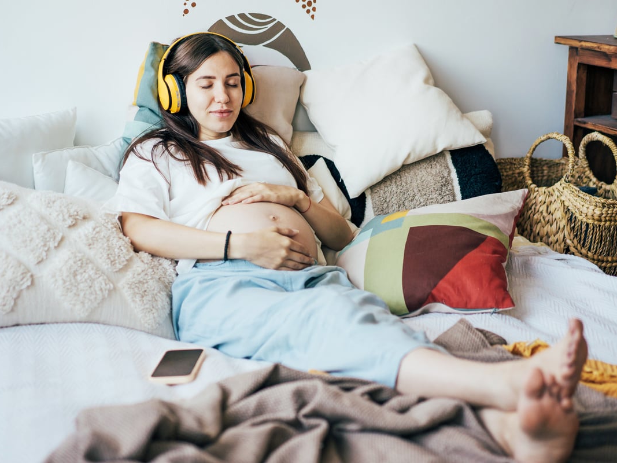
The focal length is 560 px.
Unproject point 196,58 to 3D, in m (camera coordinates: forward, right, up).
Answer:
(1.52, -0.30, 0.47)

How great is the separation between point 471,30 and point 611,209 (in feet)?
2.68

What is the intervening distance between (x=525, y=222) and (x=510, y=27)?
0.74 metres

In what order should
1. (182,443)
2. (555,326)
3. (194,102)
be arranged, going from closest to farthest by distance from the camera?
(182,443) < (555,326) < (194,102)

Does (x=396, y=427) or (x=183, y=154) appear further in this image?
(x=183, y=154)

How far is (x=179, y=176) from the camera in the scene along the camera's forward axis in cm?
147

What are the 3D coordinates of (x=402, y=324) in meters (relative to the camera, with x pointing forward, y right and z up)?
(1.10, 0.18, -0.18)

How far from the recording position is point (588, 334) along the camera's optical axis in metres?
1.23

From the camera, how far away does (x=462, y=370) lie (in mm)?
932

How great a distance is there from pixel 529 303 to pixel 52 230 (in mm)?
1145

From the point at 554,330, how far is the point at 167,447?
89 centimetres

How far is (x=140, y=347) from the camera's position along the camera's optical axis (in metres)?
1.19

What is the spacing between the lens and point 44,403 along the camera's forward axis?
97cm

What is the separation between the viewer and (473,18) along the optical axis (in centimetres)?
206

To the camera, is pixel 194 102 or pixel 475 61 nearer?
pixel 194 102

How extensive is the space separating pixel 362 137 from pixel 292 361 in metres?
0.90

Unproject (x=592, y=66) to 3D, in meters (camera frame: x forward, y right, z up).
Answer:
(2.16, 1.07, 0.62)

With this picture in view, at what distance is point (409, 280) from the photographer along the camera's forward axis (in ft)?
4.42

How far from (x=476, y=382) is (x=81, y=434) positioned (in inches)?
24.1

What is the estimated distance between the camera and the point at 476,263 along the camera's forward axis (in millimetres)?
1360

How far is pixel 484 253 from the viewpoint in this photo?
4.56 feet

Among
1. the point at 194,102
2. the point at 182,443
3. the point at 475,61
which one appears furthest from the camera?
the point at 475,61

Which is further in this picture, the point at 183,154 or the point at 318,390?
the point at 183,154
